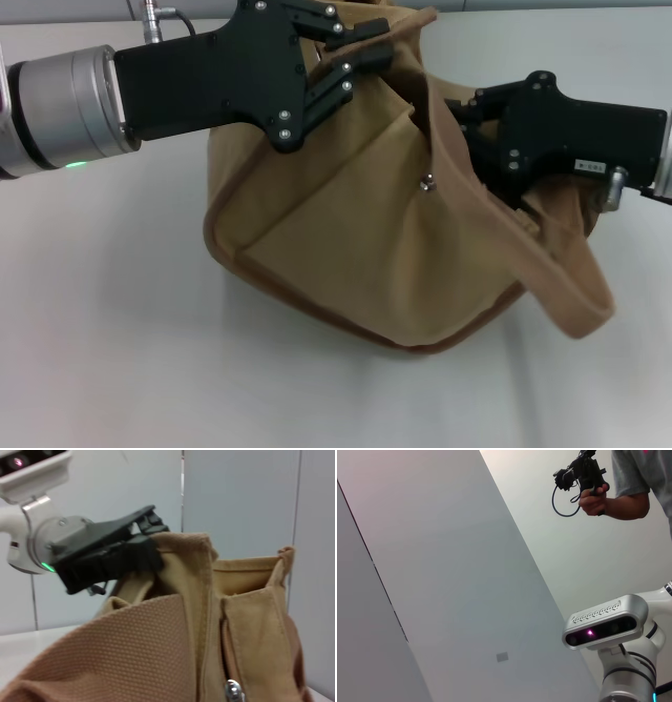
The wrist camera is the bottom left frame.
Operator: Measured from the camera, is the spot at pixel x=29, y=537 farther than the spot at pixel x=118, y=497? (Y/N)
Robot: N
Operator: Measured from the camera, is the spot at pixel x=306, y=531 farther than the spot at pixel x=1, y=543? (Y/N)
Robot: N
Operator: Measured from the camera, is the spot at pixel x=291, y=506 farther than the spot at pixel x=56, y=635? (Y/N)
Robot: N
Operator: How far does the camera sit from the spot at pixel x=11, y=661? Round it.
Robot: 61 cm
